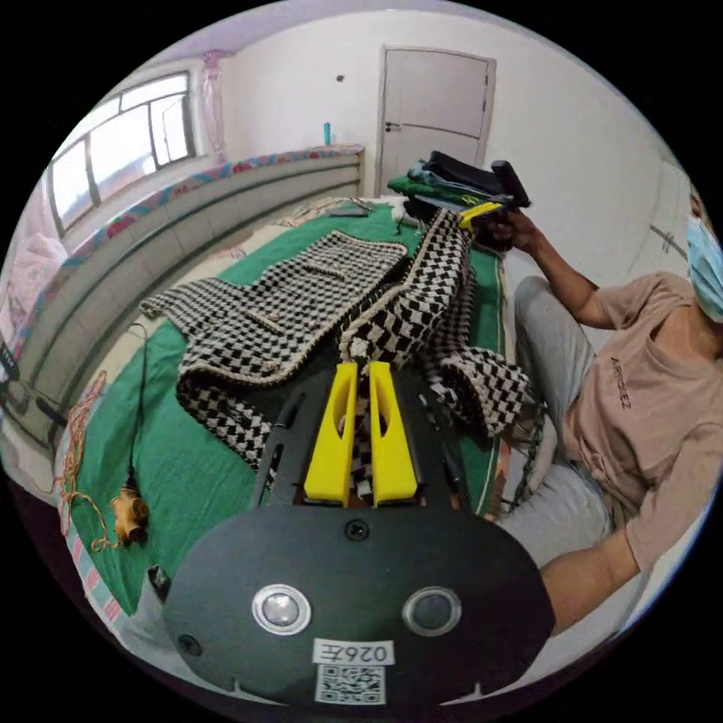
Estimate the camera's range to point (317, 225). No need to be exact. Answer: 679 mm
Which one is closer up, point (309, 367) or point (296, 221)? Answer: point (309, 367)
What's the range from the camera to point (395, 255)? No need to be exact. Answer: 520 mm
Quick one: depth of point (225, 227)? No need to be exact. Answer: 933 mm
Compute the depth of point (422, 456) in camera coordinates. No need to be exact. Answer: 74 mm
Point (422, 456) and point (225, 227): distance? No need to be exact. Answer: 1488 mm
